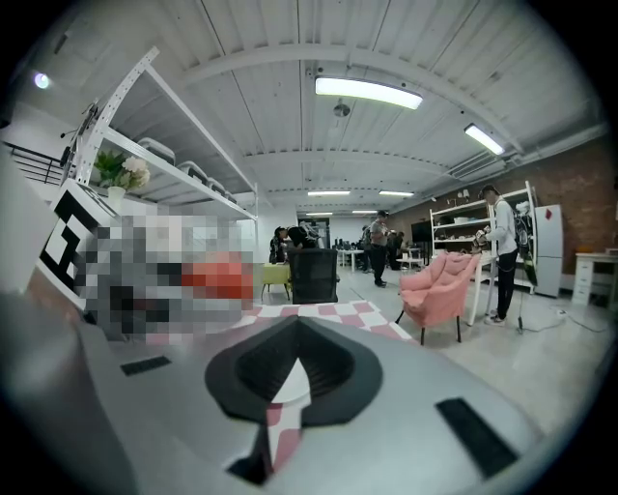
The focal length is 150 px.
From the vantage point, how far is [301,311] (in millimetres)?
512

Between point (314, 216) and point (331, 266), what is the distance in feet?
12.637

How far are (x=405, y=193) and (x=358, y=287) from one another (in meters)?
3.319

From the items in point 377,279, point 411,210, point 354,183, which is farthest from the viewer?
point 411,210

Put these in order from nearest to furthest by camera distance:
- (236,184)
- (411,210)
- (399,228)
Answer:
(236,184)
(411,210)
(399,228)

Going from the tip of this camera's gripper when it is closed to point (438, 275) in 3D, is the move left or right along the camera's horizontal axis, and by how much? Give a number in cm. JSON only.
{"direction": "right", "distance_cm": 157.1}

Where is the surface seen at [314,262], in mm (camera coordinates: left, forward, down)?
(-87, 1395, 150)

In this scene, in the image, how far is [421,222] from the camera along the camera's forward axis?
433.1 cm

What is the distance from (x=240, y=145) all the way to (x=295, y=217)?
9.417ft

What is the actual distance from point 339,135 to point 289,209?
3.010 metres

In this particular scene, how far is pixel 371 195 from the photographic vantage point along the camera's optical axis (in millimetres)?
4571

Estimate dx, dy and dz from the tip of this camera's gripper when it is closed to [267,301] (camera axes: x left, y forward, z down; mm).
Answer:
(679, 2457, 948)

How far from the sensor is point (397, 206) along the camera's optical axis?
504.7cm

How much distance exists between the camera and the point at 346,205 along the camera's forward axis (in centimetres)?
500.1

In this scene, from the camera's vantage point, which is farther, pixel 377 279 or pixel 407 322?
pixel 377 279

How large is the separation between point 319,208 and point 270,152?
275.6cm

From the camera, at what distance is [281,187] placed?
415.8cm

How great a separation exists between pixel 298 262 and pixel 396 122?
263.5 cm

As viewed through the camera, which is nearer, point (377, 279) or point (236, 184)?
point (236, 184)

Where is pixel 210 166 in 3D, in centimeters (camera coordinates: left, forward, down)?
(94.9, 121.8, -80.9)

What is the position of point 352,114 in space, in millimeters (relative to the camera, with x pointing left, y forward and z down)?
(-703, 1661, -1949)

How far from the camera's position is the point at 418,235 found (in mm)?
4437

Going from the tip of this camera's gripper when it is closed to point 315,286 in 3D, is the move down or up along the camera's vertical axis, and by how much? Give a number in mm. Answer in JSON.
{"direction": "down", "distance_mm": 351}

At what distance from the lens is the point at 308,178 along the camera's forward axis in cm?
374.0

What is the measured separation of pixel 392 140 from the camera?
2.148 meters

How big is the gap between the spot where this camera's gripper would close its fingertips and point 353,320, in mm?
396

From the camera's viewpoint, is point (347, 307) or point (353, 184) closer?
point (347, 307)
